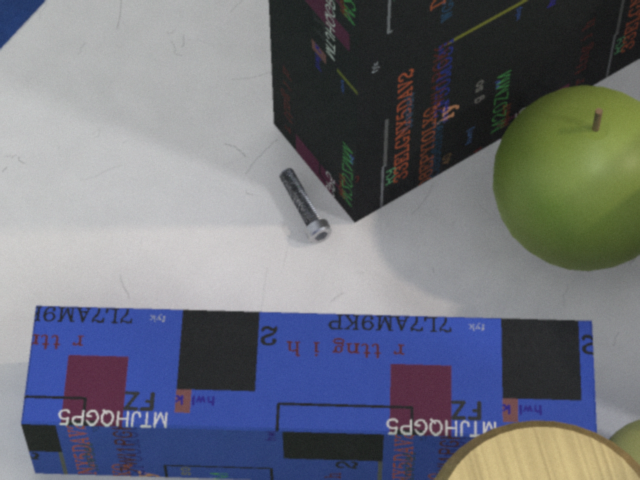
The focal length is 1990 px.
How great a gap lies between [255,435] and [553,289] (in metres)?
0.132

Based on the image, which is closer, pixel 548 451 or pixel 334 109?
pixel 548 451

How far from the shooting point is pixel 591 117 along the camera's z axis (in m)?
0.674

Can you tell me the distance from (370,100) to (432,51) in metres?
0.026

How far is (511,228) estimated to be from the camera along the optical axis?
2.264ft

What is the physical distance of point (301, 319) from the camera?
2.157ft

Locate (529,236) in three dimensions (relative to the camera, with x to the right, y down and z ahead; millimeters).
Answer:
(72, -1, 683)

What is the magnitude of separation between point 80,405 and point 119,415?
1.3 centimetres

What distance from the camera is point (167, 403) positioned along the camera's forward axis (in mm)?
641

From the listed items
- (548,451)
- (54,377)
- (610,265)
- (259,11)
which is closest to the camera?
(548,451)

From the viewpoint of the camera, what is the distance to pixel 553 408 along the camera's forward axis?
0.639 m

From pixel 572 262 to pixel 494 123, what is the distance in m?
0.072

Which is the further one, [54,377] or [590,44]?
[590,44]

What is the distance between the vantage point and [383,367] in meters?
0.648

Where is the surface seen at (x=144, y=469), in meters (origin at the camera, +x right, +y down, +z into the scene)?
(-0.059, 0.077, 0.664)

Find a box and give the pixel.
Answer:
[289,390]

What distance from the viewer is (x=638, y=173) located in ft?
2.192

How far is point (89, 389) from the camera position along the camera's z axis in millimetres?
644
